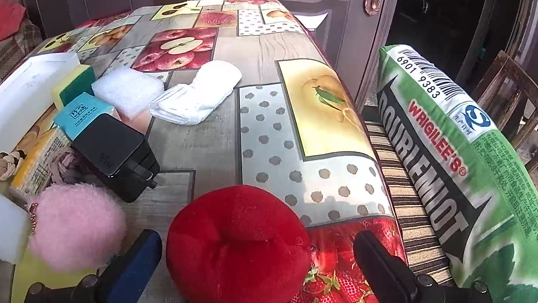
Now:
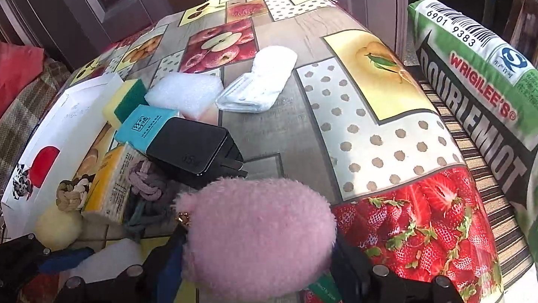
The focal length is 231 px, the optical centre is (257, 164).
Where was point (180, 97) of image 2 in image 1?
[120, 94]
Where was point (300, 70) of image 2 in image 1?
[242, 90]
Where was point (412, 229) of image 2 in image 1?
[312, 275]
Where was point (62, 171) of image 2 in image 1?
[4, 140]
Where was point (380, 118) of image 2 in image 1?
[307, 154]
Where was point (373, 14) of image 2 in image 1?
[347, 49]
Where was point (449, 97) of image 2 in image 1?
[400, 143]
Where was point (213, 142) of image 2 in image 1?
[129, 147]
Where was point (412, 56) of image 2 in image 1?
[374, 97]
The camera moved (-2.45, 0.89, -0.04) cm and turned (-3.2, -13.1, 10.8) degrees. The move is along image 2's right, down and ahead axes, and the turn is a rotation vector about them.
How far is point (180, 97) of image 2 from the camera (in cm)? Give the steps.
Match in image 1: (120, 94)
Lens distortion: too large to triangulate
Depth ≈ 22.8 cm
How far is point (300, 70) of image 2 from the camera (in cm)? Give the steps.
Match in image 1: (242, 90)
Lens distortion: too large to triangulate
Depth ≈ 23.4 cm
